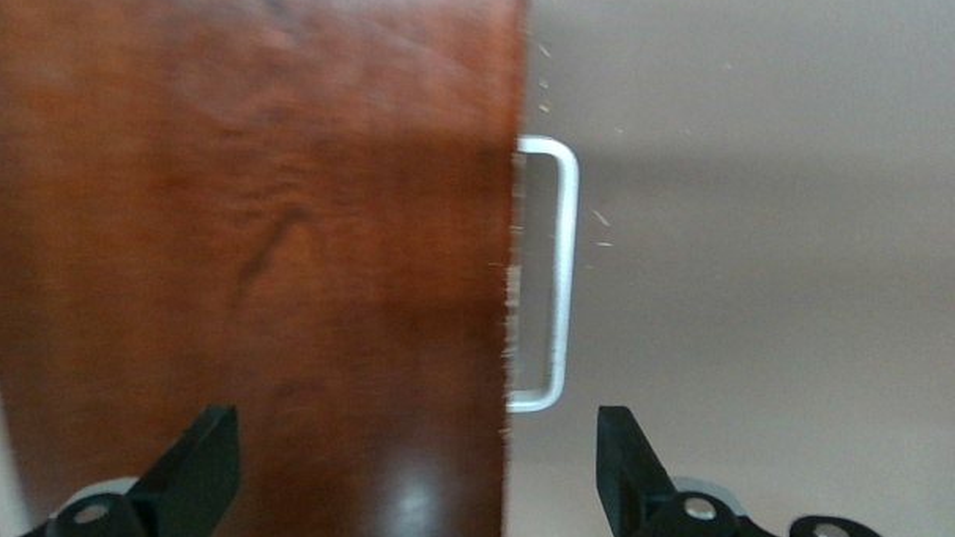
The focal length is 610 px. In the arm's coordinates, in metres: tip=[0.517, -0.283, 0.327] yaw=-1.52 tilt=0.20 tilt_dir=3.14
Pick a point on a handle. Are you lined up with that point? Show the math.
Handle: at (530, 400)
Going straight down, the gripper lands at: (435, 250)
Offset right in the picture ~ 0.068 m
Offset up in the picture ~ -0.230 m
Picture right, in the arm's axes = (cos(yaw), sin(yaw)) = (cos(-1.52), sin(-1.52)) = (0.051, -0.999)
Picture up, in the arm's axes = (-sin(yaw), cos(yaw)) = (0.999, 0.051)
Move = offset right * picture right + offset up * picture up = 0.068 * (0.051, -0.999) + (-0.230) * (0.999, 0.051) = (-0.226, -0.080) m
Target = tip + move = (0.517, -0.283) + (-0.226, -0.080) = (0.291, -0.363) m
Length of the move = sqrt((-0.226)**2 + (-0.080)**2) = 0.240 m
Lined up (within 0.02 m)? 0.240 >= 0.02, so no
